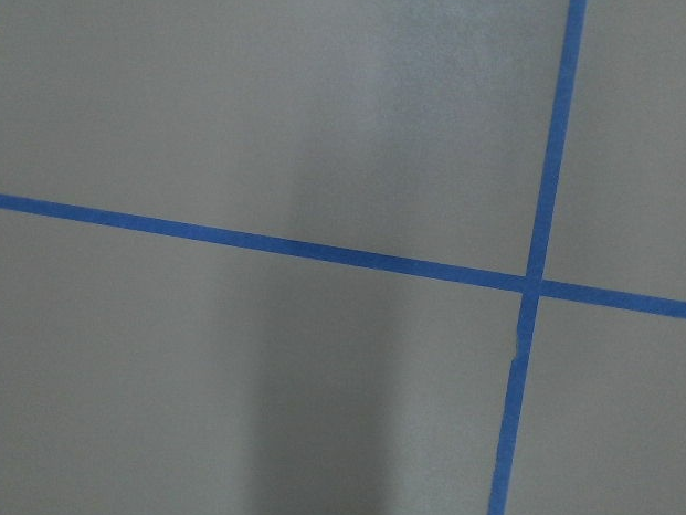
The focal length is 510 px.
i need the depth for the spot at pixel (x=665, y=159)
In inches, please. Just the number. 11.9
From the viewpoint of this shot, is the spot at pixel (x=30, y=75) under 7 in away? No
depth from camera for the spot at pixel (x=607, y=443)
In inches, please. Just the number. 11.9
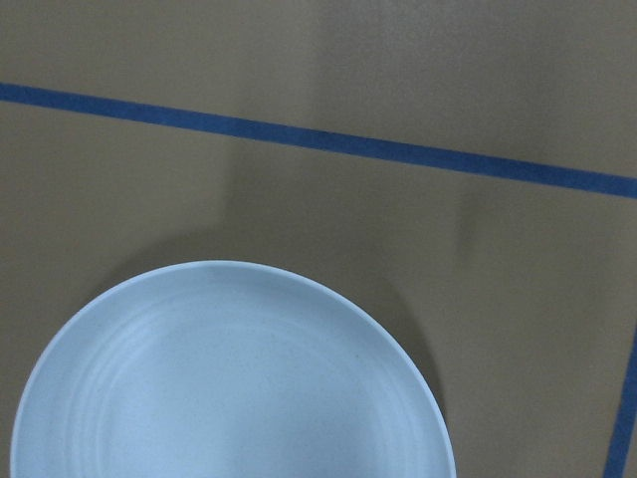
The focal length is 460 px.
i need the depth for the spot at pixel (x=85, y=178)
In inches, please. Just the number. 10.0
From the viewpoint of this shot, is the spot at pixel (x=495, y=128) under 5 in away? No
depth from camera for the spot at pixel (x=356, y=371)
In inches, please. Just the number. 9.5
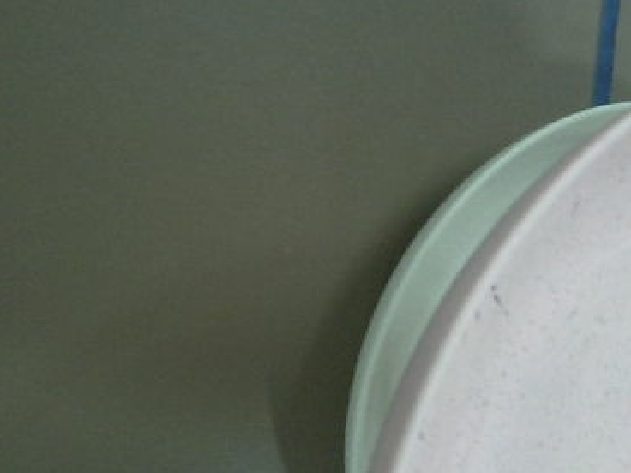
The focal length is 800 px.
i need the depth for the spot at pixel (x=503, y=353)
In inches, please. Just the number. 7.4
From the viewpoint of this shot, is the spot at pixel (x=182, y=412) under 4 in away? No
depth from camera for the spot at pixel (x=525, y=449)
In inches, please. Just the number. 7.5
